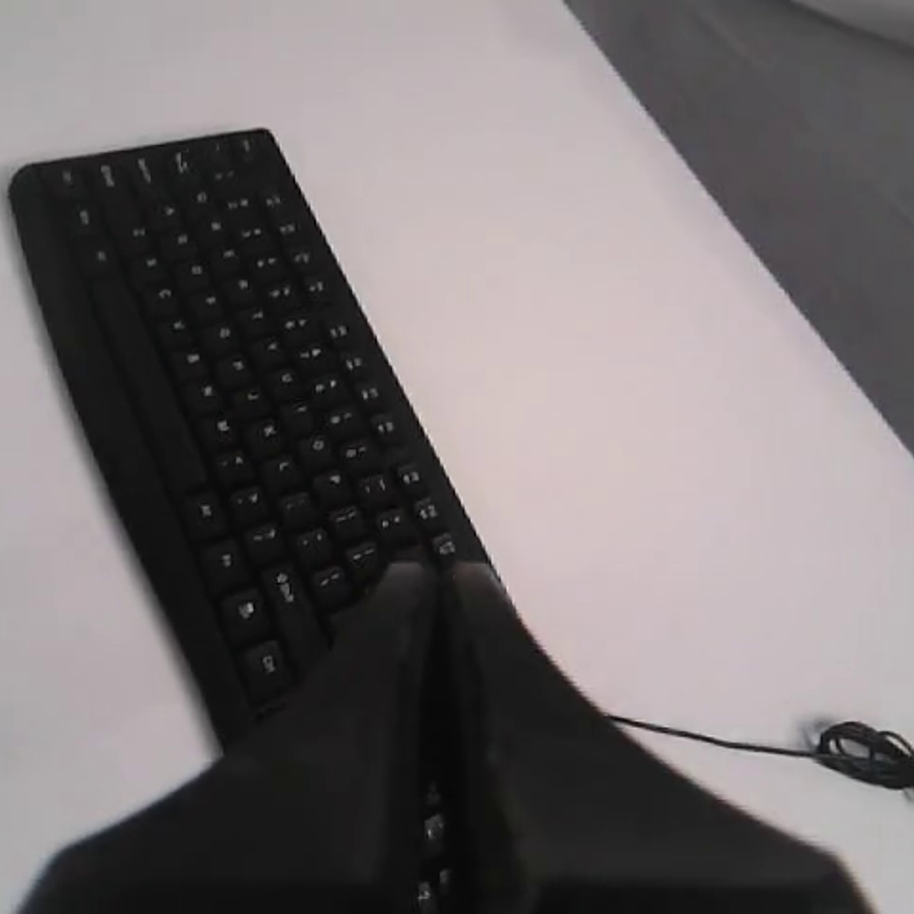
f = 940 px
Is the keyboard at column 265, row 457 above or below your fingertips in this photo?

Above.

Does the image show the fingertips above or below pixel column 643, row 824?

Above.

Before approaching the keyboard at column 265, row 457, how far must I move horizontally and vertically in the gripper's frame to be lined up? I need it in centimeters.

Left: 7.1 cm, down: 9.4 cm.

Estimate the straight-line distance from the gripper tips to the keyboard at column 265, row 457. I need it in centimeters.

32.1 cm.

